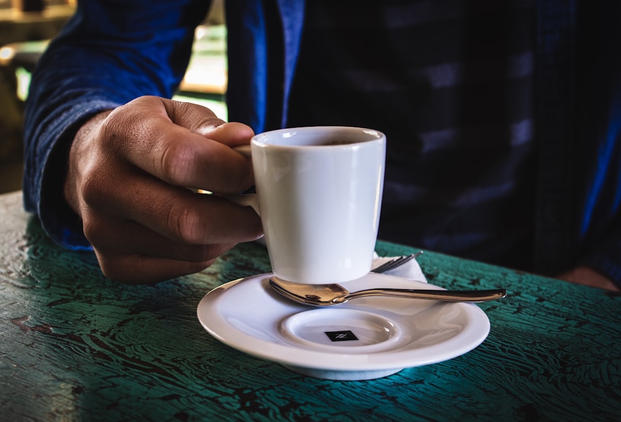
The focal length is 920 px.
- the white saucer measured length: 125mm.
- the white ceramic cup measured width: 64mm.
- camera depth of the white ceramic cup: 386mm.
